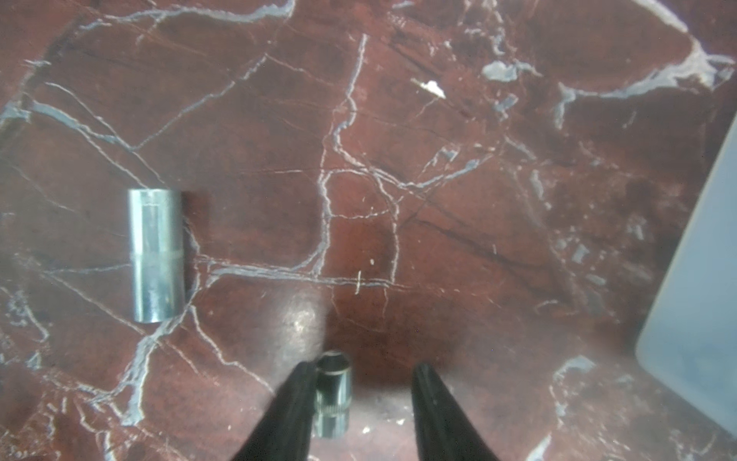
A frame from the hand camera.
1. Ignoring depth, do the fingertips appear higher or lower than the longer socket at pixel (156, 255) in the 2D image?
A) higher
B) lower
B) lower
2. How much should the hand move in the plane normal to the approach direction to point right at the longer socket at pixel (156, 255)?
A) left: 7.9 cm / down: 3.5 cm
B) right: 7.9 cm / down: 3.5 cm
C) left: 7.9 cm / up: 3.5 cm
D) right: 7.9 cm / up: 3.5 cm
C) left: 7.9 cm / up: 3.5 cm
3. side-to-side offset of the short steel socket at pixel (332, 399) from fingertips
Left: 1.2 cm.
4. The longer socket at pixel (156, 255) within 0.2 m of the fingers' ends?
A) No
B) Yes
B) Yes
